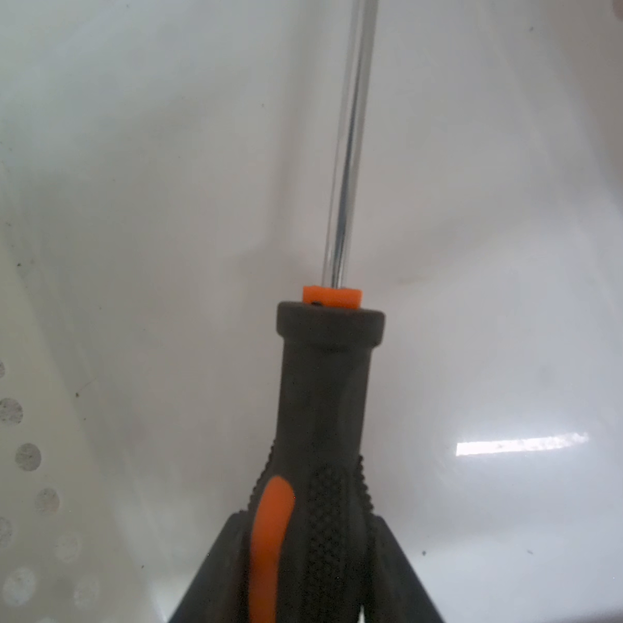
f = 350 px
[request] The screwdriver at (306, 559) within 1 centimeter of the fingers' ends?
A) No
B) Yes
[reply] A
